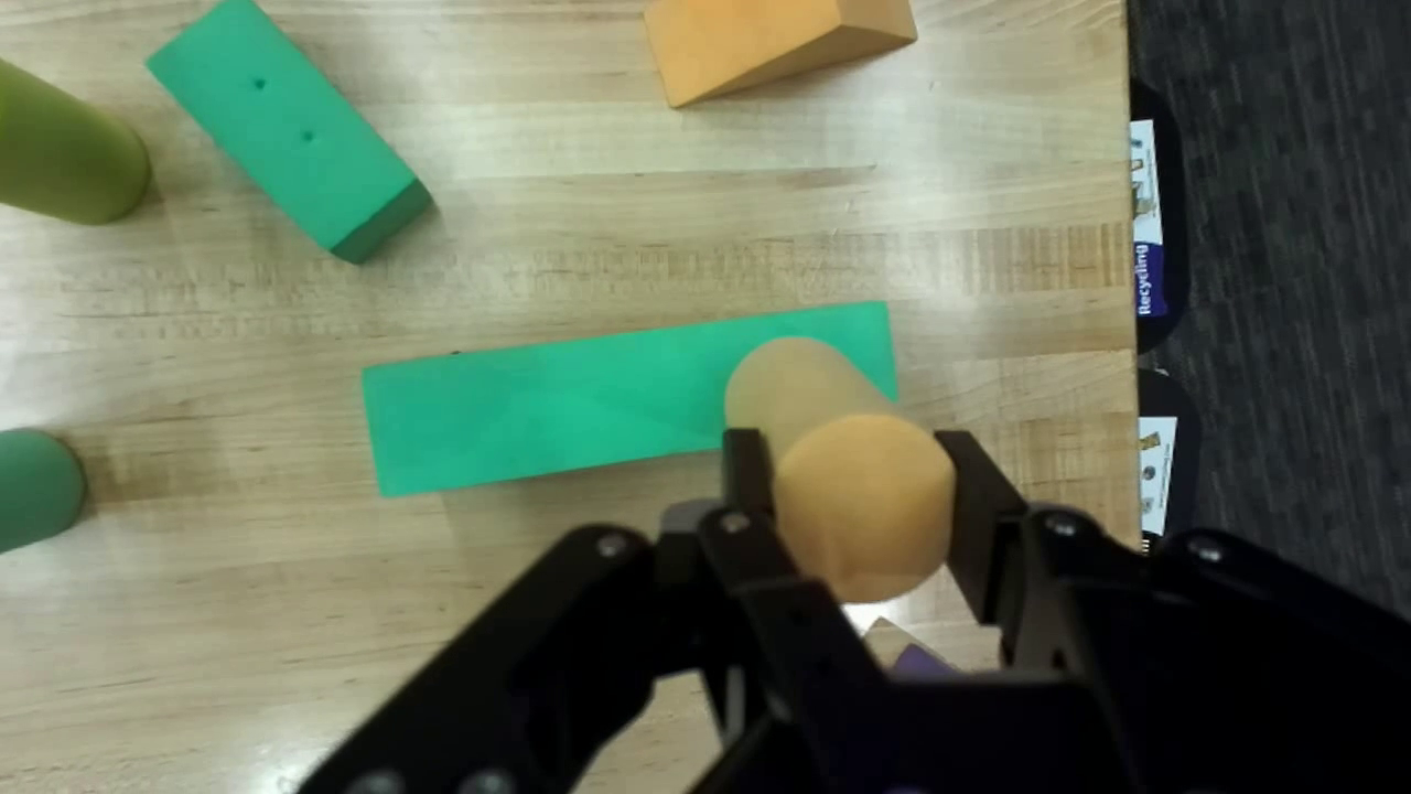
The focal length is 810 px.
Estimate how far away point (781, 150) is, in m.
0.31
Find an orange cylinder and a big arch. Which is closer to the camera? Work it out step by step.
Orange cylinder: at (865, 527), depth ~ 14.7 cm
Big arch: at (551, 403), depth ~ 22.5 cm
Compare the depths: 14.7 < 22.5
Answer: orange cylinder
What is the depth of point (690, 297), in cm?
30.8
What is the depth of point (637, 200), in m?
0.30
